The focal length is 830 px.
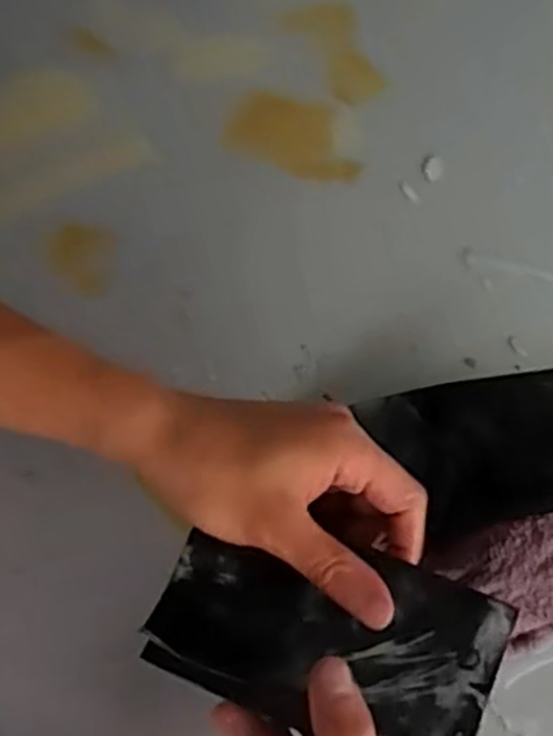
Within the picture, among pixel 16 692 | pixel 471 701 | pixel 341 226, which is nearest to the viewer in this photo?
pixel 471 701

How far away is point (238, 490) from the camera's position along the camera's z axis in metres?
0.336

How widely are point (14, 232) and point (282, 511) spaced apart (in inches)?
10.81

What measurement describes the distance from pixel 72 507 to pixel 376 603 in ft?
0.670

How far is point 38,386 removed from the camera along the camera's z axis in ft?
1.149

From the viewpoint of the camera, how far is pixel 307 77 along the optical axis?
1.822 ft

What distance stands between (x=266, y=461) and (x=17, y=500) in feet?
0.624

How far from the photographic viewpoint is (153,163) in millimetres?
517

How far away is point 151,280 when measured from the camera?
51.1 cm

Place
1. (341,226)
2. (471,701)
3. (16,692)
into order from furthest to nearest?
1. (341,226)
2. (16,692)
3. (471,701)

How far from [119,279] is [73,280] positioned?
0.027 meters

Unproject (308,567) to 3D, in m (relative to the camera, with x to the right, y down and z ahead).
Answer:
(0.013, 0.080, 0.335)

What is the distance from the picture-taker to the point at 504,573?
1.232ft

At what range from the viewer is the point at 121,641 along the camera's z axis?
0.446 metres

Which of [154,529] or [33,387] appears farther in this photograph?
[154,529]

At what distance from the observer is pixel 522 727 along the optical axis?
16.10 inches

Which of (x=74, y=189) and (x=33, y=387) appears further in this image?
(x=74, y=189)

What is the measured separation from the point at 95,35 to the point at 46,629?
380 millimetres

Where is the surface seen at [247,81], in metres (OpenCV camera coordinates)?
(-0.019, -0.193, 0.557)

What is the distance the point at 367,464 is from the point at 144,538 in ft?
0.570

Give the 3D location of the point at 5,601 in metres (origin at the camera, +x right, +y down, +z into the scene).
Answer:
(-0.144, 0.124, 0.453)

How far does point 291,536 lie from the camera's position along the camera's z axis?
13.19 inches
